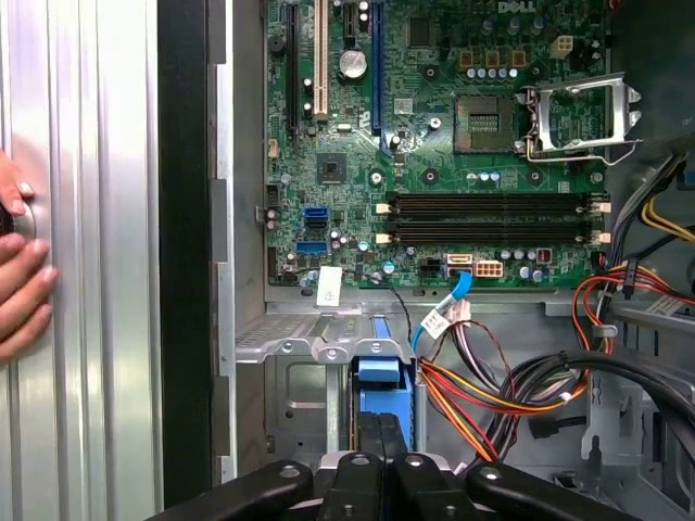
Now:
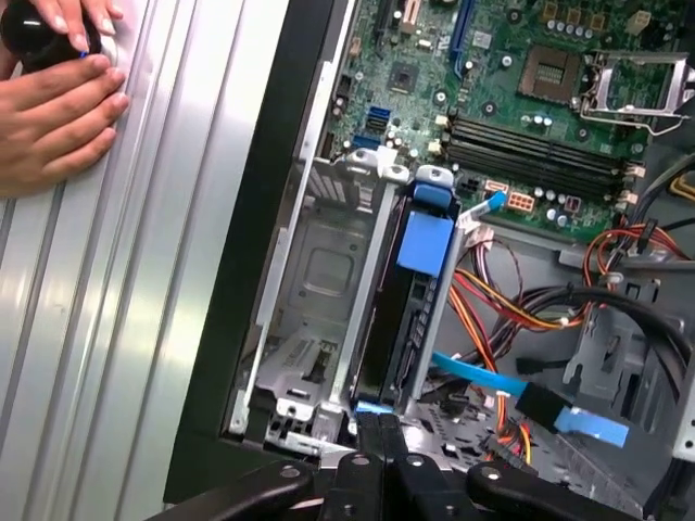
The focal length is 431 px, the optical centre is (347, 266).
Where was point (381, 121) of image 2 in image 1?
[321, 220]
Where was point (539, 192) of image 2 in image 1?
[505, 254]
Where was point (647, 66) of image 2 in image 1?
[584, 91]
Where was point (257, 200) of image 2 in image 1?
[185, 439]
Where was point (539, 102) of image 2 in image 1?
[480, 156]
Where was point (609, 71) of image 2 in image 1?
[545, 105]
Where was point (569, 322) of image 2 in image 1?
[572, 394]
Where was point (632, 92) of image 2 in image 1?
[576, 120]
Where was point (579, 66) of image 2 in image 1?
[512, 108]
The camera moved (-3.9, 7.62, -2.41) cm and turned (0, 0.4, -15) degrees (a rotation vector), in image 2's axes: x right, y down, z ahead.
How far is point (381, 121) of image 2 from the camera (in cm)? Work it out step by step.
In image 1: (321, 220)
Lens distortion: small
Without the rotation = (321, 220) rotated by (0, -0.4, 15) degrees = (331, 214)
Disparity in y = 214 - 121 = 93 px
Pixels from centre = 214 - 266 = -52 px
Depth = (focal length * move down - pixels from centre * move ahead) / disparity = (431 * 7.62 - (-52) * (-2.41)) / 93 = (3284.22 - 125.32) / 93 = 3158.9 / 93 = 34.0 cm
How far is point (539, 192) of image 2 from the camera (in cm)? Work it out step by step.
In image 1: (505, 254)
Lens distortion: small
Without the rotation = (505, 254) rotated by (0, -0.4, 15) degrees = (499, 295)
Disparity in y = 295 - 192 = 103 px
Pixels from centre = 295 - 266 = 29 px
Depth = (focal length * move down - pixels from centre * move ahead) / disparity = (431 * 7.62 - 29 * (-2.41)) / 103 = (3284.22 - (-69.89)) / 103 = 3354.11 / 103 = 32.6 cm
